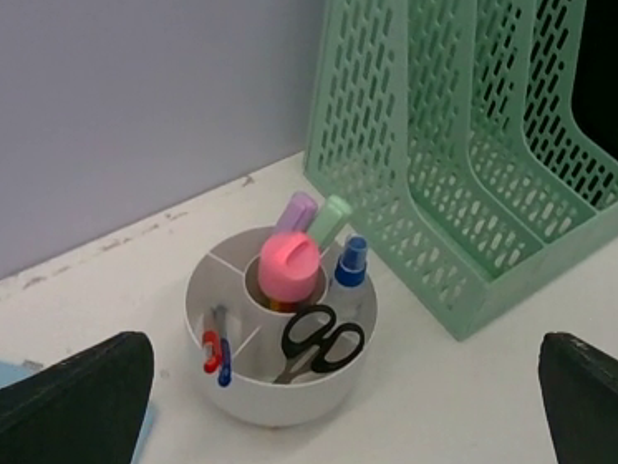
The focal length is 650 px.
the spot at x=204, y=430 distance from lens (inches)	20.3
the spot at x=579, y=287 observed depth (inches)	25.7
depth reading for the spot at x=189, y=206 (inches)	26.3
